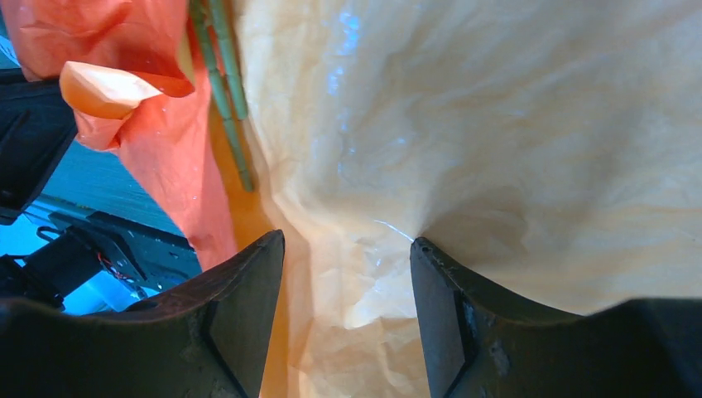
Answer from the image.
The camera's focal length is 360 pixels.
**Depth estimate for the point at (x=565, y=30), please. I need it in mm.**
~82 mm.

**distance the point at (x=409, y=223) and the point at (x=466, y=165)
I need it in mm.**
~37 mm.

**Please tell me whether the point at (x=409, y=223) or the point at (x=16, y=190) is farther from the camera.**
The point at (x=16, y=190).

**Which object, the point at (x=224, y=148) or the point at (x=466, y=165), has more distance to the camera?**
The point at (x=224, y=148).

